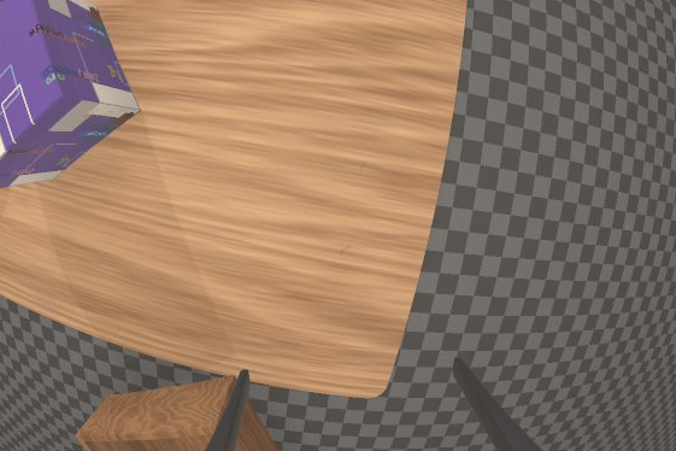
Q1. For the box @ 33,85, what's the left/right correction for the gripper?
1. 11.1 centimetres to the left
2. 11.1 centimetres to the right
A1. 1. 11.1 centimetres to the left

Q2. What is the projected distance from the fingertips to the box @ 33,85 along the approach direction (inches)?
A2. 0.4 inches

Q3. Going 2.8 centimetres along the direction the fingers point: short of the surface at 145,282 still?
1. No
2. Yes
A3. 2. Yes

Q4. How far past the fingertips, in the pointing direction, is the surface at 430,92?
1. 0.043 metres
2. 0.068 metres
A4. 2. 0.068 metres

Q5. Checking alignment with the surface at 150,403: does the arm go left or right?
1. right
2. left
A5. 2. left

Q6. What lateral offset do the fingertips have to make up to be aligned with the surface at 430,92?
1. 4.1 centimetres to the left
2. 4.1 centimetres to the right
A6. 2. 4.1 centimetres to the right

